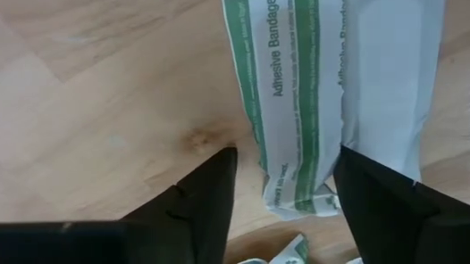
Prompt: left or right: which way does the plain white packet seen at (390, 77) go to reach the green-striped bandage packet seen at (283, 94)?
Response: left

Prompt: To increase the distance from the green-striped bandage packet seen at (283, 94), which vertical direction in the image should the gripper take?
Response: down

